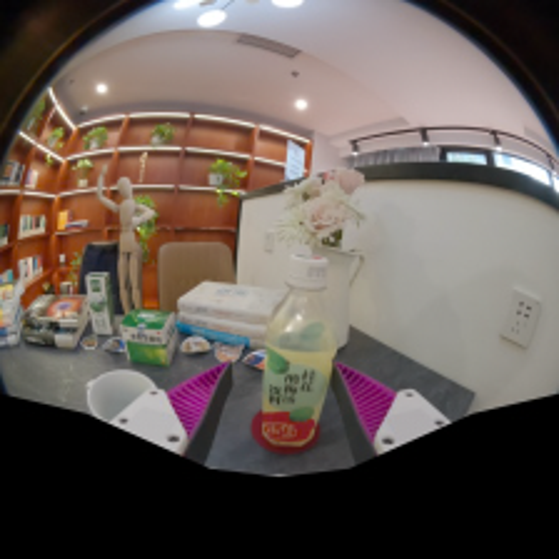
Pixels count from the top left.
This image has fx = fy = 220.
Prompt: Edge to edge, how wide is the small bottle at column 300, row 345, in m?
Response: Approximately 0.047 meters

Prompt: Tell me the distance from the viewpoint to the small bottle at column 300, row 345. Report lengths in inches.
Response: Approximately 5.7 inches

